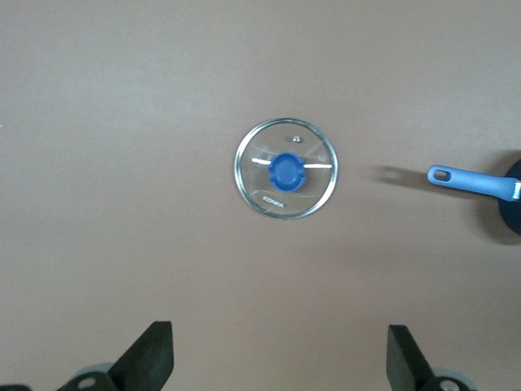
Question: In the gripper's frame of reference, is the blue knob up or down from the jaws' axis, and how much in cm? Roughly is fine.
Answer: Up 9 centimeters.

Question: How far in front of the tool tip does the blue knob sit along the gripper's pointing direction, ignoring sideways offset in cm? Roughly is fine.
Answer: 41 centimeters.

